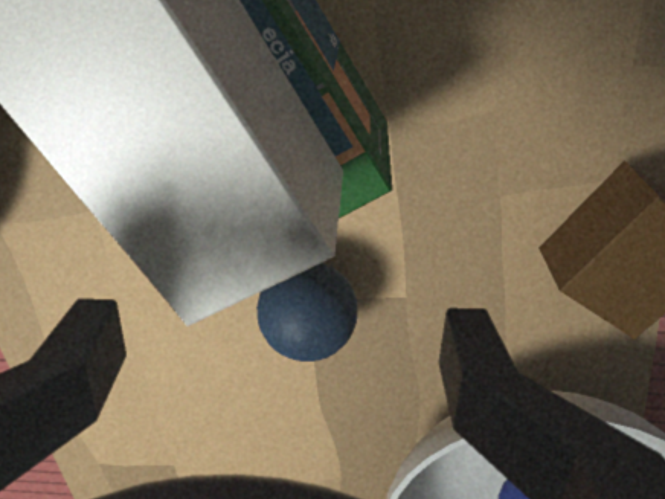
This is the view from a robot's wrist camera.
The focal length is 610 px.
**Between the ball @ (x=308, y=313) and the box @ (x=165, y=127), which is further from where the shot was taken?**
It would be the ball.

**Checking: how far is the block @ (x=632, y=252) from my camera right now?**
Looks like 22.3 centimeters.

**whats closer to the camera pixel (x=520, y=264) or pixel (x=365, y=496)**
Pixel (x=520, y=264) is nearer.

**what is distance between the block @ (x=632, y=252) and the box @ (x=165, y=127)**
17.6 centimeters or so.

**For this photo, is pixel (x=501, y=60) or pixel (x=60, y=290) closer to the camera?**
The closer one is pixel (x=501, y=60).

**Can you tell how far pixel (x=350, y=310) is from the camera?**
Estimated at 24.8 centimeters.

